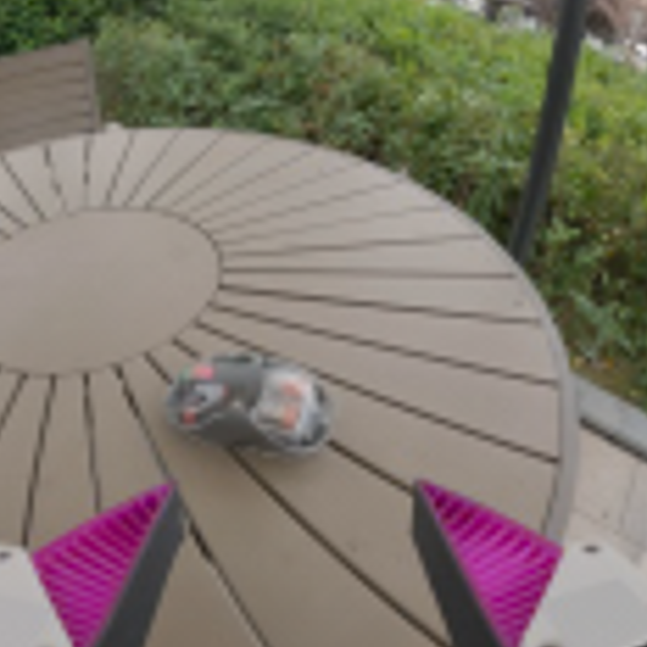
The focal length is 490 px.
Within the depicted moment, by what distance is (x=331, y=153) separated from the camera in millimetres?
683

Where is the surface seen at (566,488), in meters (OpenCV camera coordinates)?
(0.158, 0.108, 0.277)

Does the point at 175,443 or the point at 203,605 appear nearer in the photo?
the point at 203,605

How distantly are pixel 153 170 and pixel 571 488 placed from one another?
57.4cm

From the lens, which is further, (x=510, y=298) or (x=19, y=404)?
(x=510, y=298)

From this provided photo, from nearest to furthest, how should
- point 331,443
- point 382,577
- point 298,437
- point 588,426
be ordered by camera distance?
point 382,577 < point 298,437 < point 331,443 < point 588,426

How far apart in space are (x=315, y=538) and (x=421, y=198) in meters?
0.457

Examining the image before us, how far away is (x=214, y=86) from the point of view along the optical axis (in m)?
2.368

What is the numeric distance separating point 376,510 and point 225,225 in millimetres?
328

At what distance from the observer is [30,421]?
0.885ft

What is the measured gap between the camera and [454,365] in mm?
356

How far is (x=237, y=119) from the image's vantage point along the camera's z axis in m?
2.311

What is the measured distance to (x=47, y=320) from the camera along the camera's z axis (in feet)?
1.128

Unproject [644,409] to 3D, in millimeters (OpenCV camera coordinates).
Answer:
(1172, 324, 1476)

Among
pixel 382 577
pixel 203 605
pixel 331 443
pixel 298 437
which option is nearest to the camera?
pixel 203 605

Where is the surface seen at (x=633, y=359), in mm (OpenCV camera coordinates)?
(1111, 139, 1491)

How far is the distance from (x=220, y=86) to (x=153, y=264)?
2329 mm

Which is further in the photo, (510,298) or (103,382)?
(510,298)

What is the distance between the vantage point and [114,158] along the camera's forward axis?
1.983ft

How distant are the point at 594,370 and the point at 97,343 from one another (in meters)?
1.662

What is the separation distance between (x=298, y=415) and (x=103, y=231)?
0.311 meters

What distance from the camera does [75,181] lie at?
541 millimetres

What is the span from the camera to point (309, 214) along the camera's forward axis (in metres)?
0.517
